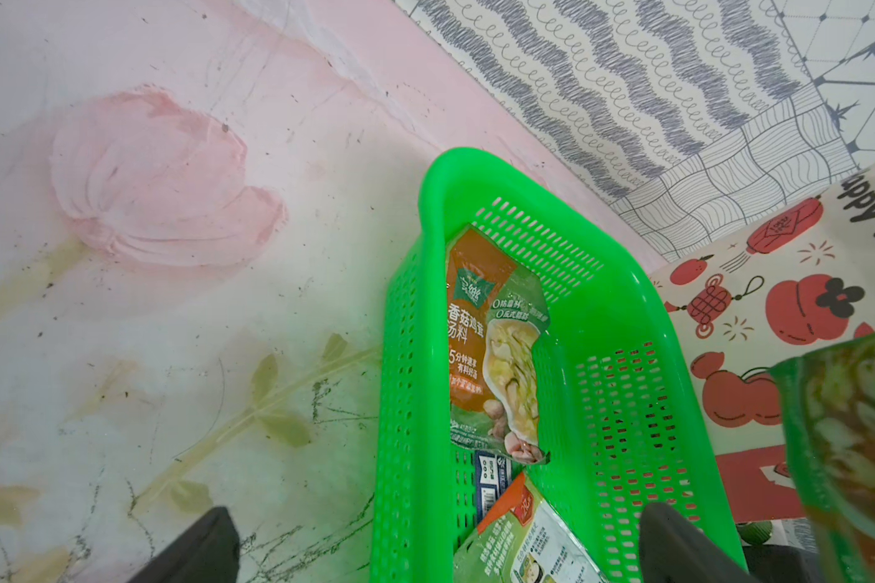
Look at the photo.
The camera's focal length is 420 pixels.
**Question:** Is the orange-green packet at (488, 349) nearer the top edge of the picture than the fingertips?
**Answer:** yes

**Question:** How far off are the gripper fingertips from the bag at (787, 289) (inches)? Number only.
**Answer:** 13.8

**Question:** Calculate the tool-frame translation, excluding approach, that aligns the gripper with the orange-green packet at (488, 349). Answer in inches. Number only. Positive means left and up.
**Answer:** (-1.4, -3.4)

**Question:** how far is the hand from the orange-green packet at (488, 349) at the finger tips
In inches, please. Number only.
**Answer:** 8.6

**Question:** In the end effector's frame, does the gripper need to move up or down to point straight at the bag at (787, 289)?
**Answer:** down

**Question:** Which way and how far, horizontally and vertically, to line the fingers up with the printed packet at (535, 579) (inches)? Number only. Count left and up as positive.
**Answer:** (-2.5, -7.7)

